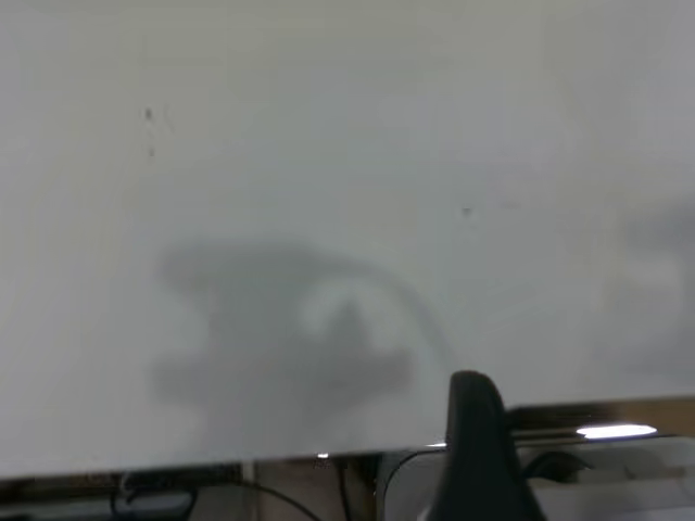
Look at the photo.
**What's the camera depth reading for point (491, 127)? Report lengths in meters. Round it.**
0.44 meters

**I want to know how far point (112, 242) is from point (285, 152). Report lengths in meters. Round it.**
0.12 meters

**What is the distance between point (349, 228) and point (179, 427), measured point to point? Report lengths in meters. Round it.**
0.17 meters

**Estimate depth: point (112, 242). Report lengths in meters. Round it.**
0.42 meters

**distance camera point (306, 428)
Report lengths in meters. Round it.**
0.43 meters

**What is the distance between the camera and point (285, 152)? Report lengths in meters. Round it.**
0.43 meters

